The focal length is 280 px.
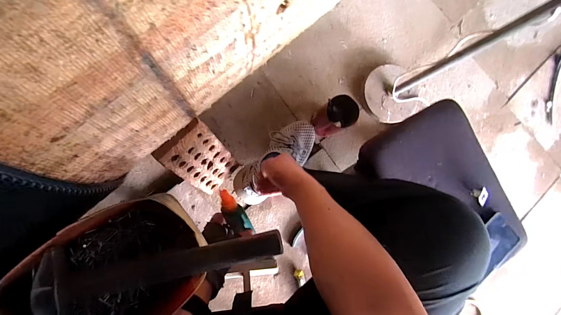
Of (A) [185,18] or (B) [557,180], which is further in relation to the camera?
(B) [557,180]

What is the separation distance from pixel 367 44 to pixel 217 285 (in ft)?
2.507

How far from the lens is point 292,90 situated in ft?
2.641

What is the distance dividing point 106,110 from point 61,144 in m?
0.044

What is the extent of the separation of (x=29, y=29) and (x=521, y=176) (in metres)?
1.209

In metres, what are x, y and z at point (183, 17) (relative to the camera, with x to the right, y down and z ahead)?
(-0.079, -0.115, 0.230)

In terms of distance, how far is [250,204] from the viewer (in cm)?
74.3

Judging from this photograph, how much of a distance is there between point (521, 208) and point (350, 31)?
0.804m

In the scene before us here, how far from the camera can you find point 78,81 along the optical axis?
207 millimetres

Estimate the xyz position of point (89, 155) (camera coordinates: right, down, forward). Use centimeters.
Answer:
(-18.1, -0.2, 26.6)

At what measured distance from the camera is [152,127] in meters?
0.309

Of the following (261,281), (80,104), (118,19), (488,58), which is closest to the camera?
(118,19)

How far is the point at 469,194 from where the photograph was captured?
54.7cm

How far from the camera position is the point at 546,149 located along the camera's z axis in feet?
3.003

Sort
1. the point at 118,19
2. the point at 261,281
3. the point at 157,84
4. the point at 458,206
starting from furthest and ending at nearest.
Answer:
the point at 261,281 > the point at 458,206 > the point at 157,84 > the point at 118,19

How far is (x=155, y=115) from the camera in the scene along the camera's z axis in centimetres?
29.3

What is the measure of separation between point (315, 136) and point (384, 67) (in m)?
0.282

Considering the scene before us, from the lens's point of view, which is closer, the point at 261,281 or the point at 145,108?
the point at 145,108

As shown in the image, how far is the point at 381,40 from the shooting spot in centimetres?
85.6

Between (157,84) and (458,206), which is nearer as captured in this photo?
(157,84)

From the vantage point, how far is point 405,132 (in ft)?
1.791

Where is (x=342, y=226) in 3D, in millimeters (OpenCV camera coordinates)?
(81, 91, 372)

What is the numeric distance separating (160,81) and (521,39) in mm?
1176
